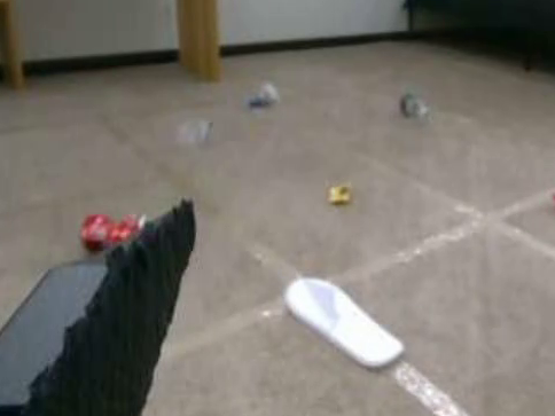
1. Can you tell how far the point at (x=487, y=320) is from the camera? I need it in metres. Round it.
about 0.99 metres
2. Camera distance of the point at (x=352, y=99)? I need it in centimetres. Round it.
about 238 centimetres
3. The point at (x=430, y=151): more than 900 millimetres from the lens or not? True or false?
true
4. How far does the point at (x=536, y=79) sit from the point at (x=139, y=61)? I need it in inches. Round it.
about 80 inches
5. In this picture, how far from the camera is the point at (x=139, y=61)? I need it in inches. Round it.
about 115 inches
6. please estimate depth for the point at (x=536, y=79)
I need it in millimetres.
about 2781 millimetres
